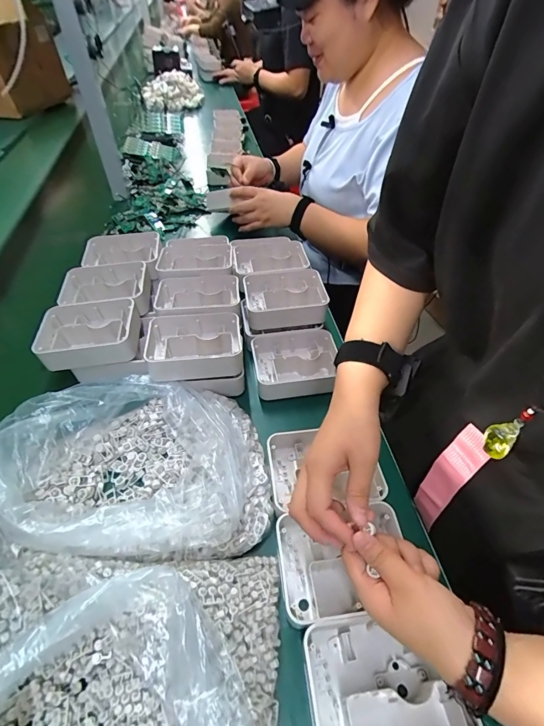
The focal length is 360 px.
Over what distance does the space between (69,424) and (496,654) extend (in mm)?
440

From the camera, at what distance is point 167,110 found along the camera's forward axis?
125.2cm

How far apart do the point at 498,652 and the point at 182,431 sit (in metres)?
0.354

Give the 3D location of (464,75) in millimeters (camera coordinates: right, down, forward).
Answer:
(109, -163, 206)

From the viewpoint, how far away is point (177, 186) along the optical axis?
2.971 feet

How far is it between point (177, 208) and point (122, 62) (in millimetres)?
1757

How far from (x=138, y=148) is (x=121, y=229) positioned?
346 mm

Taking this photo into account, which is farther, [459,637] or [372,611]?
[372,611]

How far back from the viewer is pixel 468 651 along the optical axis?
0.225 meters

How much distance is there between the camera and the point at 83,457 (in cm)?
44.0

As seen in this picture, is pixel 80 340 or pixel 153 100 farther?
pixel 153 100

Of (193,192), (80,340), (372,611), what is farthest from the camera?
(193,192)

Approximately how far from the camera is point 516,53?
0.180 metres

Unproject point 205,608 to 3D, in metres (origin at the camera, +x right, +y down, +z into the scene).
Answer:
(-0.058, 0.211, 0.314)

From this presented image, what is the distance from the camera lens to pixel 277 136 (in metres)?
1.573

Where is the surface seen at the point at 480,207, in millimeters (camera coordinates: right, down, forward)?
(130, -97, 227)

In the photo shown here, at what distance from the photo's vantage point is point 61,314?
1.737ft

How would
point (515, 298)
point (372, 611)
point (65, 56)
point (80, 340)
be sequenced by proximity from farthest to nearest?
1. point (65, 56)
2. point (80, 340)
3. point (372, 611)
4. point (515, 298)

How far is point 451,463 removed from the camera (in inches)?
13.29

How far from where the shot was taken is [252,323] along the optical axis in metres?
0.563

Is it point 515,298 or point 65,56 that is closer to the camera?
point 515,298

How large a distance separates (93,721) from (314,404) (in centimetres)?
39.2

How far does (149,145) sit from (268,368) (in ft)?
2.830
